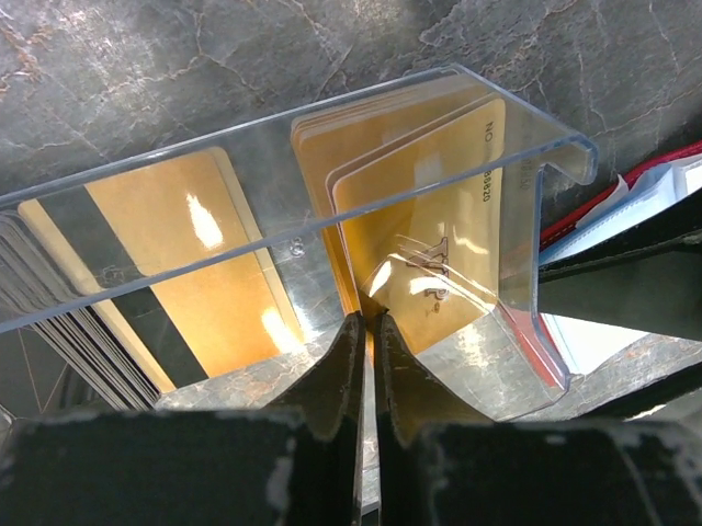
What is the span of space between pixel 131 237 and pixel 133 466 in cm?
10.7

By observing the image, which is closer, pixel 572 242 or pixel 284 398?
pixel 284 398

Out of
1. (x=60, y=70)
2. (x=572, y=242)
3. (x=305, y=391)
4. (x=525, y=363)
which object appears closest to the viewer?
(x=305, y=391)

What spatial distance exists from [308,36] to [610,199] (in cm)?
13.1

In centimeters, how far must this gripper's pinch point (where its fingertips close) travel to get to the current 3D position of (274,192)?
5.1

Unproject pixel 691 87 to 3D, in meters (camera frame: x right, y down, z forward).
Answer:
(0.124, -0.064, 0.165)

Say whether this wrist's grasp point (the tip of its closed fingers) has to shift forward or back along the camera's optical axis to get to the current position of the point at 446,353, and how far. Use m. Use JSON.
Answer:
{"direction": "forward", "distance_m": 0.072}

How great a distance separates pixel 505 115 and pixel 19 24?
121 mm

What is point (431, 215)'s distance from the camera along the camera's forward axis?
0.129 meters

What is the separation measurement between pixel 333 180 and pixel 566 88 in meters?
0.090

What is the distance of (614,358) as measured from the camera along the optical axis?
26.0 cm

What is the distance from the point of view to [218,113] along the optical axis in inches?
5.35

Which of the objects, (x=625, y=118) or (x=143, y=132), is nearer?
(x=143, y=132)

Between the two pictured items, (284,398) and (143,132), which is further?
(143,132)

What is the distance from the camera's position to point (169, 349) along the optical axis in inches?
6.83

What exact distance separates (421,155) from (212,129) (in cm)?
6.1

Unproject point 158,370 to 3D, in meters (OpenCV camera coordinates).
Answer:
(-0.070, 0.040, 0.178)

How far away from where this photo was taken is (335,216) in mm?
120

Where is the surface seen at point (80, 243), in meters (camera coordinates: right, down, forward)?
(-0.070, -0.005, 0.127)

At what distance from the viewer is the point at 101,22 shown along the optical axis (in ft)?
0.386

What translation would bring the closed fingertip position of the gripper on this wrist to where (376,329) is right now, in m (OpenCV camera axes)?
(0.001, -0.001, -0.022)

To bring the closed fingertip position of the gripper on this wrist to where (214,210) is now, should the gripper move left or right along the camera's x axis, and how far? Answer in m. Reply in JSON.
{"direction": "left", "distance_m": 0.043}

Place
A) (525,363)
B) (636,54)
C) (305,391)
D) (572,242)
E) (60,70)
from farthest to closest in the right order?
(525,363) > (572,242) > (636,54) > (60,70) > (305,391)

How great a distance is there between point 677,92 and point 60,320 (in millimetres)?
227

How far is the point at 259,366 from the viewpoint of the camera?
198mm

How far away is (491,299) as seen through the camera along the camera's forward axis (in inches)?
6.09

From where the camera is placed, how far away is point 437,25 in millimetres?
134
